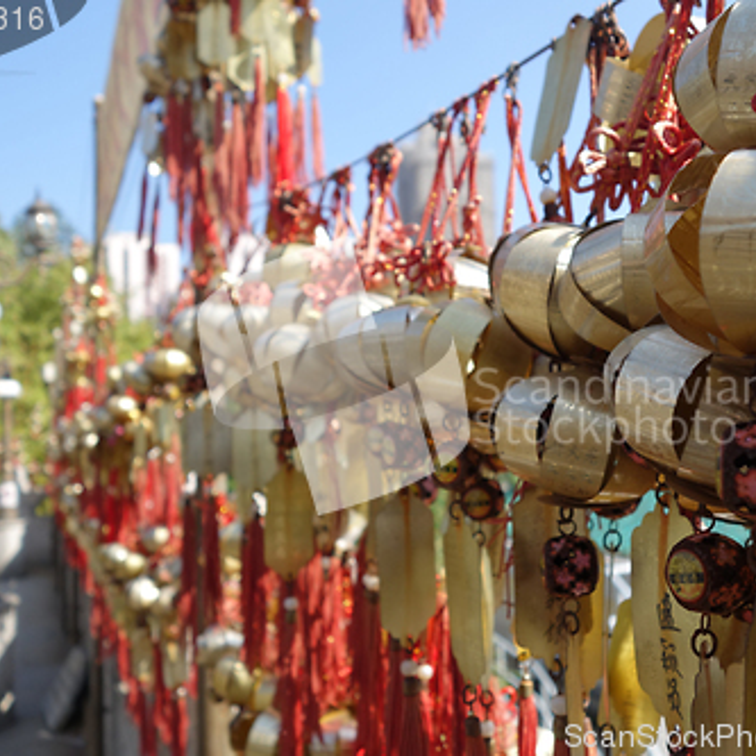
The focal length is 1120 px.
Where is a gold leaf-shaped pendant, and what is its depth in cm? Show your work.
Location: (405, 564)
Endpoints: (405, 489), (405, 639)
Size in pixels = 639 - 489 = 150 px
Actual size ~ 5.7 cm
Distance from the camera = focal length * actual size / size in pixels = 1120 * 5.7 / 150 = 42.6 cm
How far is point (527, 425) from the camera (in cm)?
30.4
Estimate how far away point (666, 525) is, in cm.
32.2
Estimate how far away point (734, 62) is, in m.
0.256
